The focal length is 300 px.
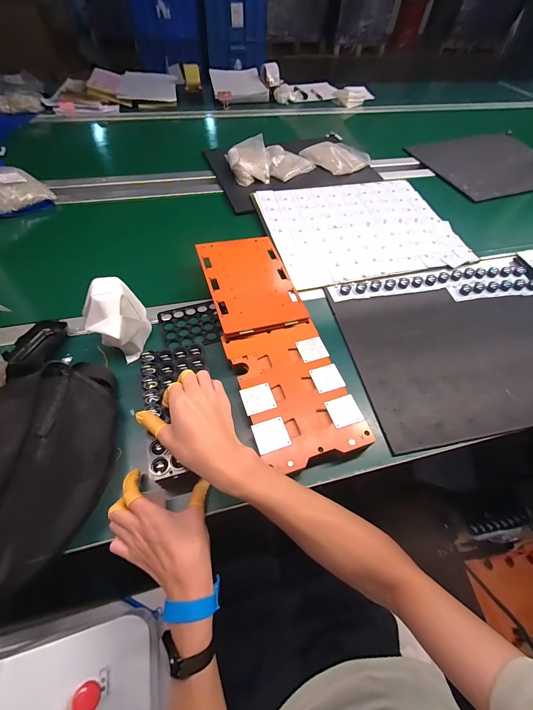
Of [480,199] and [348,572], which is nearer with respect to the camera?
[348,572]

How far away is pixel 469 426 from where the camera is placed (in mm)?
495

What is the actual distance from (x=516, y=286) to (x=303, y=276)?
0.477 meters

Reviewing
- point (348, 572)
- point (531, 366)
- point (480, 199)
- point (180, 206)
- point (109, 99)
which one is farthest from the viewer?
point (109, 99)

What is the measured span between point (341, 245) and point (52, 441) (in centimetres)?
68.7

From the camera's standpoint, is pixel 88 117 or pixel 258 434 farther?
pixel 88 117

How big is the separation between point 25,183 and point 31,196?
0.167ft

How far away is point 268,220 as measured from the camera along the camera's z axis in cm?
74.7

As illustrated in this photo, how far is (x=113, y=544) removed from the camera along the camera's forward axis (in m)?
0.357

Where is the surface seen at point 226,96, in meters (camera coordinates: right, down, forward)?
(-0.154, -0.988, 1.132)

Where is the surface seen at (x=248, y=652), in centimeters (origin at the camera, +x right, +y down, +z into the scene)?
(-2.7, 44.6, 44.3)

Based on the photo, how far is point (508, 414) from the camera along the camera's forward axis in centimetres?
49.5

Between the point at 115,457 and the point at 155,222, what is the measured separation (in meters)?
0.623

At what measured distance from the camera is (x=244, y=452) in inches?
13.59

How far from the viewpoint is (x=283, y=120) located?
1.214m

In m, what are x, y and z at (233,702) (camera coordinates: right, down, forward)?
(-0.044, 0.468, 0.398)

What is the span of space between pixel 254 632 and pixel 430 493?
2.256 ft

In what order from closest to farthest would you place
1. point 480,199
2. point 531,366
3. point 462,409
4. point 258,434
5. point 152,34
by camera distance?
point 258,434 → point 462,409 → point 531,366 → point 480,199 → point 152,34

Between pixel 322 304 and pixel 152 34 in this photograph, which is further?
pixel 152 34

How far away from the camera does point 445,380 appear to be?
0.529 m

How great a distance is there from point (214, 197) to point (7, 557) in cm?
81.5

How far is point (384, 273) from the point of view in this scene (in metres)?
0.671

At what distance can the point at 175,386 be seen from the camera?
38.3 cm
